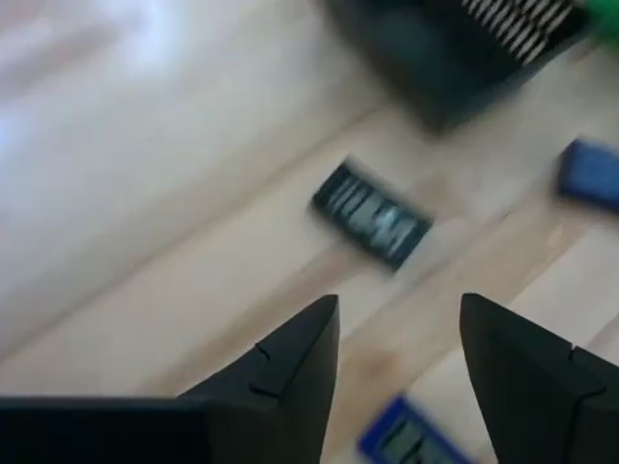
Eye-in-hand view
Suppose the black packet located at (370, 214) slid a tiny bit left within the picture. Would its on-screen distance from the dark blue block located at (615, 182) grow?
Yes

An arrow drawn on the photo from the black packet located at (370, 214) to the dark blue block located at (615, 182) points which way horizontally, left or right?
Right

